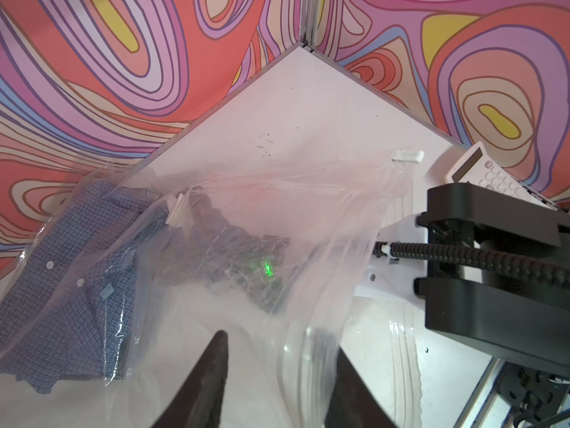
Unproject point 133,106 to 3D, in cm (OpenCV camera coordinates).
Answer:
(-31.1, -20.7, 46.6)

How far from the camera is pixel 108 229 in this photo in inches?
16.45

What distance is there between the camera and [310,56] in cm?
65.9

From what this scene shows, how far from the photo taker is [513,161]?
1.780 feet

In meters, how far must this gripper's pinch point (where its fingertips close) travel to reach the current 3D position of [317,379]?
0.048

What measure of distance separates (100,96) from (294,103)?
0.408 m

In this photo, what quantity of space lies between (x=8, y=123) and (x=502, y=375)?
84.7 centimetres

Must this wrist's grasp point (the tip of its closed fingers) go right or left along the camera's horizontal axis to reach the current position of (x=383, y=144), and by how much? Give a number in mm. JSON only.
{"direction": "right", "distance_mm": 225}

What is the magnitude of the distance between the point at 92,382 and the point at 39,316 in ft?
0.433

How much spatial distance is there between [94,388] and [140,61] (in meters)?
0.536

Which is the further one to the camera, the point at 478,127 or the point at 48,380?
the point at 478,127

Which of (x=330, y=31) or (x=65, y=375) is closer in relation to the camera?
(x=65, y=375)

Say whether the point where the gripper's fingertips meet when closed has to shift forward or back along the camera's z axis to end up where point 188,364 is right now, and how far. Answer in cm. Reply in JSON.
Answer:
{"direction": "forward", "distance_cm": 28.3}

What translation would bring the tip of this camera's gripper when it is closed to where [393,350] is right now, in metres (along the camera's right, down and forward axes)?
(0.180, 0.157, 0.307)

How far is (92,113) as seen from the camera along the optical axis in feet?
1.374

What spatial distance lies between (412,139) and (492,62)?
0.565ft

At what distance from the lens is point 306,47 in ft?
2.220

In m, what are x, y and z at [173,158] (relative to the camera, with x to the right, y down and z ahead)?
(-0.258, -0.120, 0.533)

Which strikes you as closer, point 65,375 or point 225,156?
point 65,375

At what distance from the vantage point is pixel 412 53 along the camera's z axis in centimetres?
56.6

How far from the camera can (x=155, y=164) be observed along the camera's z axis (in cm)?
52.7

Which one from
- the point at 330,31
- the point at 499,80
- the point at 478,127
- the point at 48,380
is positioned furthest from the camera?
the point at 330,31

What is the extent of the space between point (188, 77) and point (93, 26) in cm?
18.8

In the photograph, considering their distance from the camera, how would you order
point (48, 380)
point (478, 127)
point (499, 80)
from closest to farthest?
point (48, 380)
point (499, 80)
point (478, 127)

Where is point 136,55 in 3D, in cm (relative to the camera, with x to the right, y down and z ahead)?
(-27.4, -27.4, 41.9)

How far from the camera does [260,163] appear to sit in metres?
0.527

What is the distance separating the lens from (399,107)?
593 millimetres
